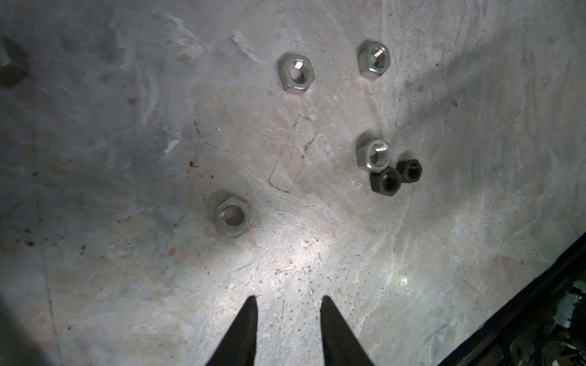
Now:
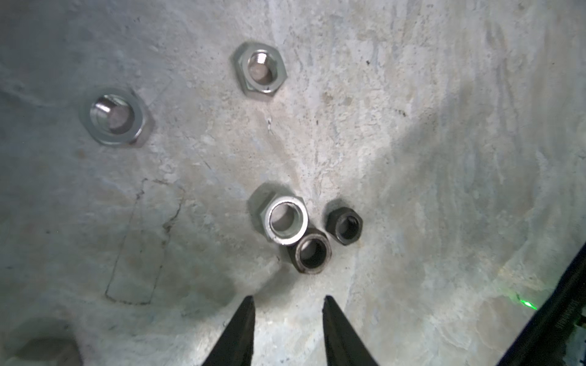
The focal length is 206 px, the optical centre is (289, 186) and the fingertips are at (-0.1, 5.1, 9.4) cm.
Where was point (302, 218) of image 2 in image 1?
[388, 157]
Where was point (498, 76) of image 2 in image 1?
[527, 88]
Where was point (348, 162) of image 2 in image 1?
[415, 130]
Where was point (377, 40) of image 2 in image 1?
[444, 50]
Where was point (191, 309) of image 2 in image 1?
[310, 203]
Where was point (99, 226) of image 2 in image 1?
[272, 138]
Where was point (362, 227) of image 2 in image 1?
[420, 174]
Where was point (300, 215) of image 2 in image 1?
[386, 154]
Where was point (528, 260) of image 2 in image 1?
[534, 235]
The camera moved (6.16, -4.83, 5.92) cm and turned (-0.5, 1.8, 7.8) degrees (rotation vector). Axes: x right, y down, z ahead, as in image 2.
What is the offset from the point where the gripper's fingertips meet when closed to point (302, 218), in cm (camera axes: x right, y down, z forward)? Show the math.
In image 1: (388, 157)
Lens distortion: small
Corrected for the turn = (388, 157) rotated by (0.5, -1.8, -7.8) degrees = (375, 143)
Disparity in y = 143 − 218 = -75 px
Pixels from centre = 143 − 186 = -43 px
Depth = (focal length × move down − pixels from centre × move ahead) / disparity = (206 × (-4.83) − (-43) × 5.92) / (-75) = (-994.98 − (-254.56)) / (-75) = -740.42 / (-75) = 9.9 cm
Right of the camera = (x − centre x) × depth / focal length = (302 − 289) × 9.9 / 206 = 0.6 cm
Down from the camera = (y − centre y) × depth / focal length = (218 − 186) × 9.9 / 206 = 1.5 cm
Offset = (right, down, depth) − fingertips = (0.6, 1.5, 9.9) − (-0.1, 5.1, 9.4) = (0.7, -3.6, 0.5) cm
Is that point where the fingertips would close? no
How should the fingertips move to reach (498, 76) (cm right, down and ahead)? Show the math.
In image 1: (527, 88)
Lens distortion: small, but non-square pixels can throw off triangulation
Estimated depth ≈ 15.7 cm
Right of the camera ≈ 16.0 cm
Down from the camera ≈ -7.9 cm
Offset = (right, down, depth) − fingertips = (16.0, -7.9, 15.7) − (-0.1, 5.1, 9.4) = (16.1, -13.0, 6.3) cm
Is that point where the fingertips would close? no
